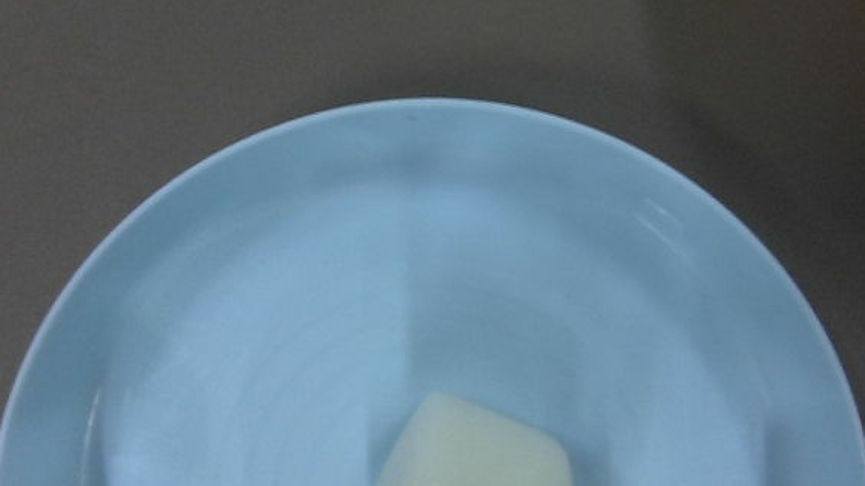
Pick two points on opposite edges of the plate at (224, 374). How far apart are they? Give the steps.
Real size ≈ 15.8 cm
Edge pixels: (43, 325), (818, 325)
Size in the image = 818 - 43 = 775 px
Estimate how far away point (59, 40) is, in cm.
16.7
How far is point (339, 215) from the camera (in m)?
0.164
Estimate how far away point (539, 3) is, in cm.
16.7
